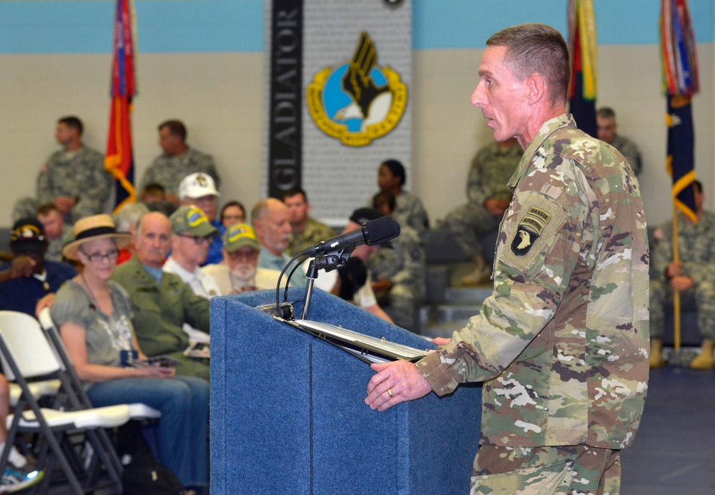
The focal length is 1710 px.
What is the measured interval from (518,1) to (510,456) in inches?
569

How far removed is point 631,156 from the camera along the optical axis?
16.3m

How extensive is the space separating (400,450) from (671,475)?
498 cm

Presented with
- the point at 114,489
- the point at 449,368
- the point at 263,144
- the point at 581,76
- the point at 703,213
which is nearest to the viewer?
the point at 449,368

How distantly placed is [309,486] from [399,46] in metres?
14.4

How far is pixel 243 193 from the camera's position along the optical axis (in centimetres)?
1817

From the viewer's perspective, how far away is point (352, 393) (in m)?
3.15

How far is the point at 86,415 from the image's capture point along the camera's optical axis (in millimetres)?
6614

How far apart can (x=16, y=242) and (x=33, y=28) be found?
983 cm

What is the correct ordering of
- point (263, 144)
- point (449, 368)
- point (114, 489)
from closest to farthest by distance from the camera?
point (449, 368)
point (114, 489)
point (263, 144)

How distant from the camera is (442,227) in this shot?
16778 mm

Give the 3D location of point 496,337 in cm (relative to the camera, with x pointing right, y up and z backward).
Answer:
(25, -16, -304)

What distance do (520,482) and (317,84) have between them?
47.8ft

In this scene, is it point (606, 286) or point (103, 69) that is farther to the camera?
point (103, 69)

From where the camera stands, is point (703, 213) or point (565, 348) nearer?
point (565, 348)

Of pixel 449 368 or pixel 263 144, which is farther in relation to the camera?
pixel 263 144

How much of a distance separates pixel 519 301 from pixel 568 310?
18 cm

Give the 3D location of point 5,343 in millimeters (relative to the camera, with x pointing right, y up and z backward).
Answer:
(-1366, -373, -6640)

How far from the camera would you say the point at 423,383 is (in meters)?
3.08

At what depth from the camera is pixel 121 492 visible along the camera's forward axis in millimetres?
7025

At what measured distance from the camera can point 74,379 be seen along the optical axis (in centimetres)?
716

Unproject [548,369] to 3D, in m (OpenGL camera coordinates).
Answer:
(0.35, -0.23, -3.18)

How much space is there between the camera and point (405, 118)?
17.4 meters
